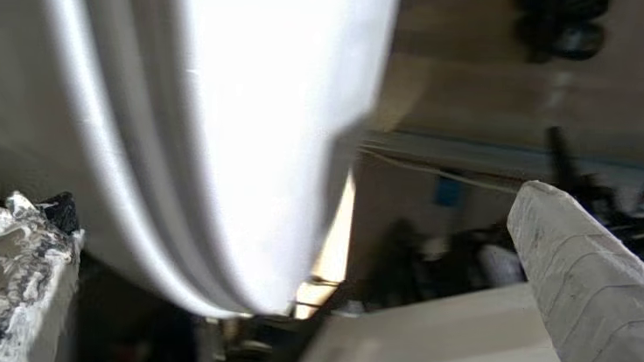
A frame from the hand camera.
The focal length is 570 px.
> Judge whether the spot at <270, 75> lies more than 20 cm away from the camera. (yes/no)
yes
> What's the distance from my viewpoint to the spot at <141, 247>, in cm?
24.6 cm
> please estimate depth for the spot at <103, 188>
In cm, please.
22.2 cm
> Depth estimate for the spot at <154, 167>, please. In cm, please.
21.6 cm
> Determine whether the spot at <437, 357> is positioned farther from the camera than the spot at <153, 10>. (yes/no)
yes
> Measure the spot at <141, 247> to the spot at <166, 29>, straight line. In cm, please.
10.4 cm
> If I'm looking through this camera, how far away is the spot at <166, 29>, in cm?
18.5 cm
